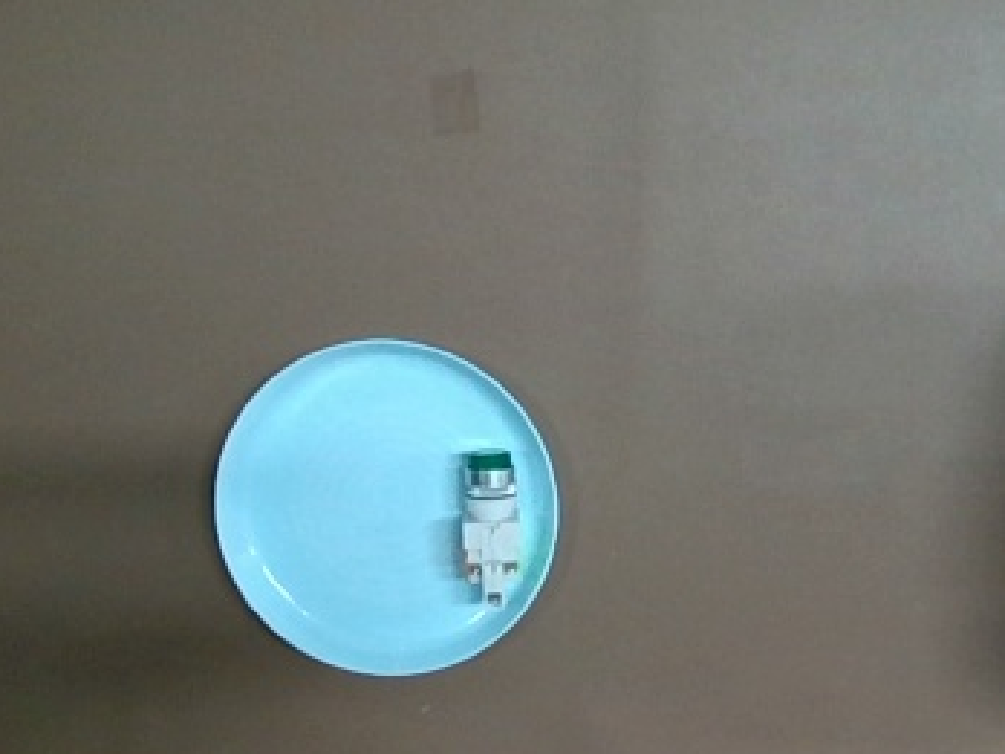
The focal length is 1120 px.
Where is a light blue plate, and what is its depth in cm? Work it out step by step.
Location: (342, 457)
Edge pixels: (264, 384), (507, 628)
Size in the image = √((507 − 264)² + (628 − 384)²) = 344 px
Real size ≈ 18.4 cm
Distance from the camera = focal length × real size / size in the image = 1120 × 18.4 / 344 = 59.9 cm
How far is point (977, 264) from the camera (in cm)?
58.7
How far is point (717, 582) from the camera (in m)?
0.625
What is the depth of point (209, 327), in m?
0.595
